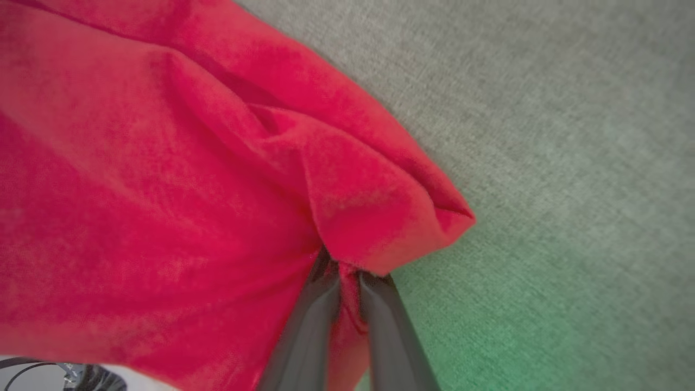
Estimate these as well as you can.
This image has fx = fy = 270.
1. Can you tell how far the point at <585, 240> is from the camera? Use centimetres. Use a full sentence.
In camera coordinates, the point at <585, 240> has a depth of 7.6 centimetres.
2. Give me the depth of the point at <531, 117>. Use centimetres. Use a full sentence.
In this image, the depth of the point at <531, 117> is roughly 7.7 centimetres.
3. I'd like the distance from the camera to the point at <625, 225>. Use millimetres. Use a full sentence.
The distance between the lens and the point at <625, 225> is 74 millimetres.
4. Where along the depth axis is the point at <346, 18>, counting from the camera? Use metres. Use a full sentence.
Along the camera's viewing axis, the point at <346, 18> is 0.086 metres out.
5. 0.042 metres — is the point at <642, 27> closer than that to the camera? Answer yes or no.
no
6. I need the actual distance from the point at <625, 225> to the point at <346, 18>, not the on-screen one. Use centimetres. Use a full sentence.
The point at <625, 225> and the point at <346, 18> sit about 10.5 centimetres from each other.
